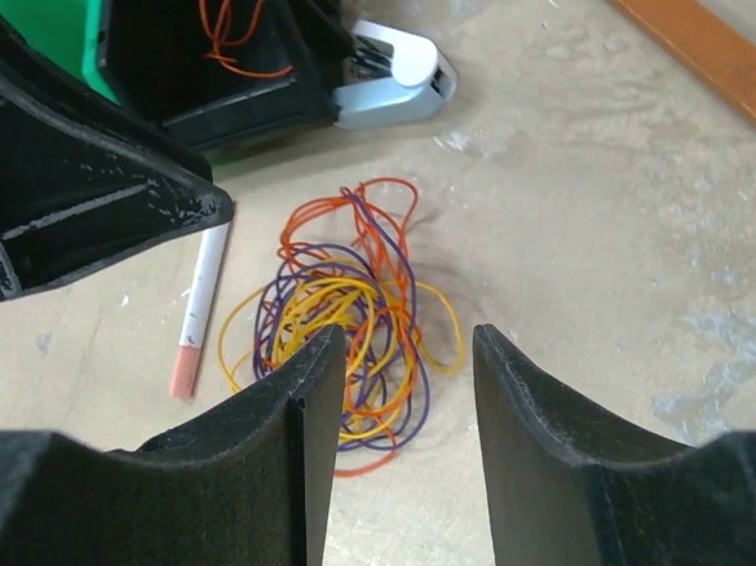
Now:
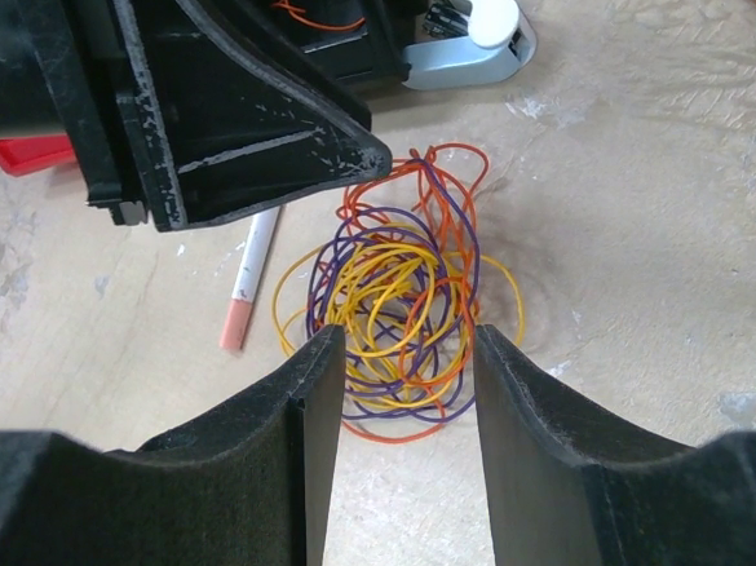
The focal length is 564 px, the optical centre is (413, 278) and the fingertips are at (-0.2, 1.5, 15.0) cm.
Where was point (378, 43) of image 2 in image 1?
[305, 87]
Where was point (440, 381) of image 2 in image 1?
[388, 410]
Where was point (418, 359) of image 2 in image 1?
[365, 390]
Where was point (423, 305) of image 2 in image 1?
[364, 336]
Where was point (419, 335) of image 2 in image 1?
[363, 365]
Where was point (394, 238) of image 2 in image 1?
[335, 273]
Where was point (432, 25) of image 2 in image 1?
[358, 67]
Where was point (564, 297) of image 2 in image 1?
[501, 318]
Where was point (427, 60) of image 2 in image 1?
[355, 101]
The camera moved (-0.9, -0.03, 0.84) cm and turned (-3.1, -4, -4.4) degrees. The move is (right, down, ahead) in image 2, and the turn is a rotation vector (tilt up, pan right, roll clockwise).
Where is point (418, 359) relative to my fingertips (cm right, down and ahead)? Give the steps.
Match in image 1: (365, 390)
Lens distortion: small
With the camera's turn undone = (365, 390) rotated by (3.1, 4, 4.4) degrees = (398, 356)
Shift in x = 398 - 418 = -20 px
Pixels from centre = 398 - 413 = -15 px
Depth = (focal length * move right - pixels from centre * move ahead) / shift = (564 * (-0.9) - (-15) * 0.84) / (-20) = (-507.6 - (-12.6)) / (-20) = -495 / (-20) = 24.8 cm
Right of the camera = (x - centre x) * depth / focal length = (418 - 413) * 24.8 / 564 = 0.2 cm
Down from the camera = (y - centre y) * depth / focal length = (359 - 278) * 24.8 / 564 = 3.6 cm
From the fingertips = (right, down, depth) - fingertips = (0.2, 3.6, 24.8) - (-0.2, 1.5, 15.0) = (0.4, 2.1, 9.8) cm
If I closed now, would that point be between the fingertips? no
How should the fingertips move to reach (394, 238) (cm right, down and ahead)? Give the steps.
Match in image 1: (335, 273)
Lens distortion: small
With the camera's turn undone = (335, 273) rotated by (3.1, 4, 4.4) degrees = (376, 238)
Shift in x = 376 - 394 = -18 px
Pixels from centre = 376 - 413 = -37 px
Depth = (focal length * move right - pixels from centre * move ahead) / shift = (564 * (-0.9) - (-37) * 0.84) / (-18) = (-507.6 - (-31.08)) / (-18) = -476.52 / (-18) = 26.5 cm
Right of the camera = (x - centre x) * depth / focal length = (394 - 413) * 26.5 / 564 = -0.9 cm
Down from the camera = (y - centre y) * depth / focal length = (238 - 278) * 26.5 / 564 = -1.9 cm
From the fingertips = (right, down, depth) - fingertips = (-0.9, -1.9, 26.5) - (-0.2, 1.5, 15.0) = (-0.7, -3.4, 11.5) cm
If I closed now, would that point be between the fingertips? no
